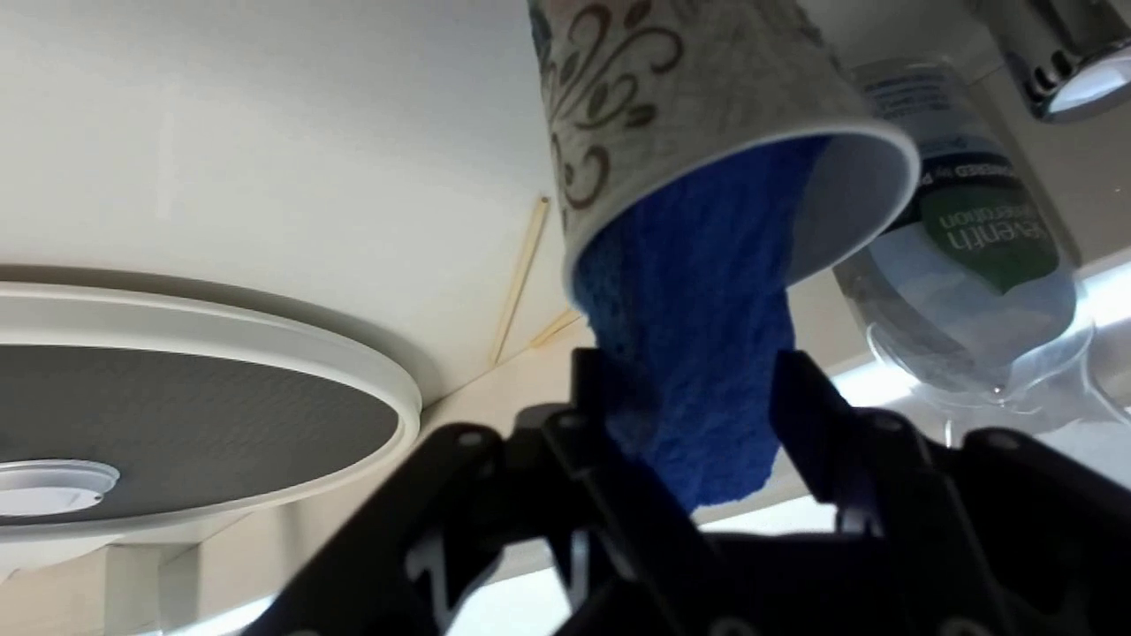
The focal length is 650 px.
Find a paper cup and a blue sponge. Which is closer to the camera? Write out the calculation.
Paper cup: at (689, 80), depth ≈ 12.8 cm
Blue sponge: at (681, 268), depth ≈ 15.0 cm
Depths: 12.8 < 15.0
Closer: paper cup
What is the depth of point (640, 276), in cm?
14.8
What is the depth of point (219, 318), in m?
0.333
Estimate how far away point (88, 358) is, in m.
0.332
